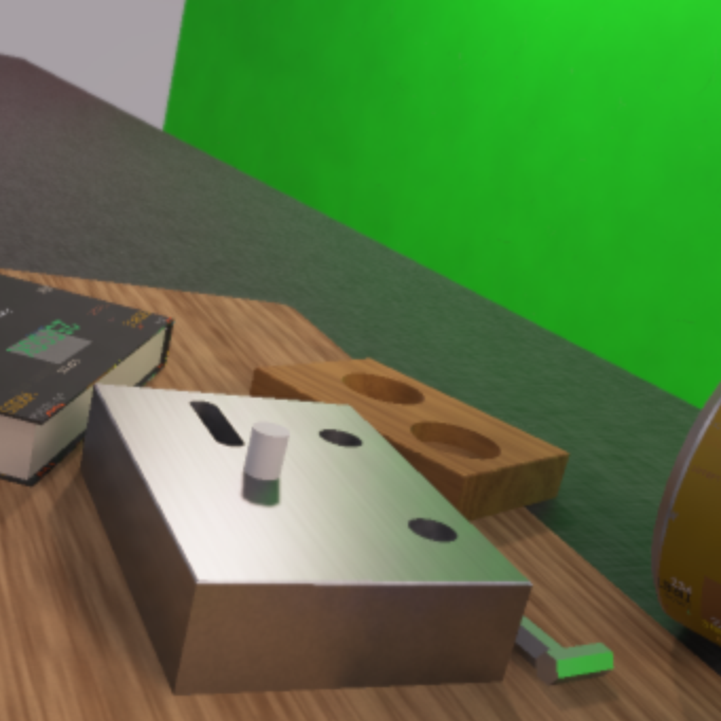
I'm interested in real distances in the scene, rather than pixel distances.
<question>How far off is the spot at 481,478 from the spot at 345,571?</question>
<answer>roughly 0.110 m</answer>
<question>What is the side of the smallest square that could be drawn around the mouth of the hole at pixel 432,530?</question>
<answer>roughly 0.012 m</answer>
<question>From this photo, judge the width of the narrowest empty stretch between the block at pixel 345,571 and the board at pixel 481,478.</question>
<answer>roughly 0.013 m</answer>
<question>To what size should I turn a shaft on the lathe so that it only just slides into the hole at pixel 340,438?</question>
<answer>roughly 0.012 m</answer>
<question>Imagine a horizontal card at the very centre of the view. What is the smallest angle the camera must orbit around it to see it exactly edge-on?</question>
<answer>roughly 15 deg</answer>
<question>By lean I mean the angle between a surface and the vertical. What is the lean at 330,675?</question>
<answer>roughly 0 deg</answer>
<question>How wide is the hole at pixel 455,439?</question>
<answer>roughly 0.029 m</answer>
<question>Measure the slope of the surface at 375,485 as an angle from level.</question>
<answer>roughly 0 deg</answer>
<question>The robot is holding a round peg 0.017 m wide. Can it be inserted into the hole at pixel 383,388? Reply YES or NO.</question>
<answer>YES</answer>
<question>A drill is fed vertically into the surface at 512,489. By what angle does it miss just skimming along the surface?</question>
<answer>roughly 0 deg</answer>
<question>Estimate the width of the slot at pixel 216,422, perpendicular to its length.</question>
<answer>roughly 0.008 m</answer>
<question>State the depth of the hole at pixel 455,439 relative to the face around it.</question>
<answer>roughly 0.007 m</answer>
